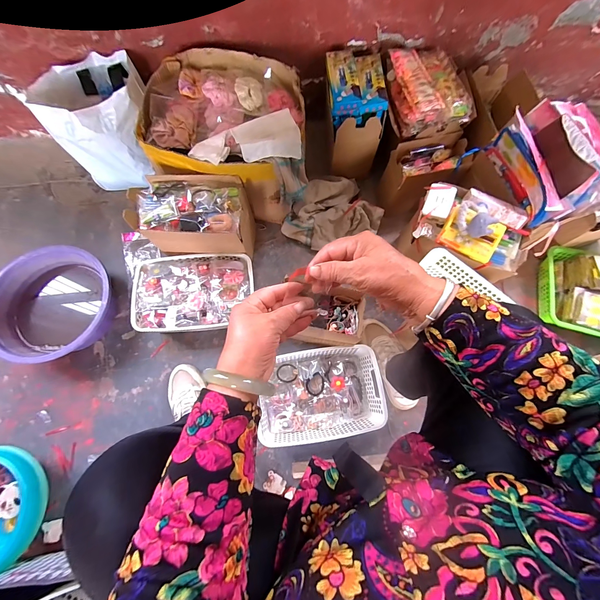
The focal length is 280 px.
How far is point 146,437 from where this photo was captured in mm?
344

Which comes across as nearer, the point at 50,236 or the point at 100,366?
the point at 100,366

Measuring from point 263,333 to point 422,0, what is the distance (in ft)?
3.25

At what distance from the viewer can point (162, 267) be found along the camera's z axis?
0.74 meters

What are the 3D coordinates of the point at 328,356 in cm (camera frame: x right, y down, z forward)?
(7.5, 15.0, 75.2)

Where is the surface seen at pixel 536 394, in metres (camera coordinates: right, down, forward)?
(0.211, 0.085, 0.254)

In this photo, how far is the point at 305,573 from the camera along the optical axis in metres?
0.22

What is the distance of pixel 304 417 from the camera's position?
698 mm

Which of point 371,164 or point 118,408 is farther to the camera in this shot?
point 371,164

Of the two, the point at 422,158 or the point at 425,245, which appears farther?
the point at 422,158

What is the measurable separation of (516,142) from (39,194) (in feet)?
4.32

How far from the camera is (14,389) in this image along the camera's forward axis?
730 millimetres

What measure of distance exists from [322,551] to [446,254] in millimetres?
578

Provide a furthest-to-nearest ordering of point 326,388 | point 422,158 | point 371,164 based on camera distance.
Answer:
point 371,164
point 422,158
point 326,388

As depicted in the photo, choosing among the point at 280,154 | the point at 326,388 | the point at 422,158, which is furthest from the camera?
the point at 422,158

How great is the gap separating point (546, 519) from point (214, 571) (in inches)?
9.61

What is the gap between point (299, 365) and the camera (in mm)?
741

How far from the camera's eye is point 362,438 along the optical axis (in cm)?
72.7

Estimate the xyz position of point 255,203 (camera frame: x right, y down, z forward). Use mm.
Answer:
(-121, -264, 778)

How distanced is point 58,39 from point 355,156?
825 mm

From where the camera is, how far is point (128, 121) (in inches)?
28.81

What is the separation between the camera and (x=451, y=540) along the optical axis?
0.659ft

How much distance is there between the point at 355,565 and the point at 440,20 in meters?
1.17
